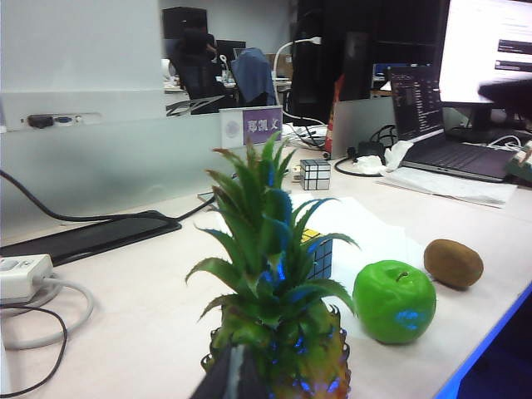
To line the gripper up with the apple @ (394, 295), it needs to move 4.8 inches to the right.
To line the gripper up with the kiwi @ (455, 265), it needs to move 9.0 inches to the right.
To line the gripper up with the pineapple @ (276, 313), it needs to move 0.4 inches to the right.
To line the gripper up with the power strip @ (21, 272), it needs to move 10.6 inches to the left.
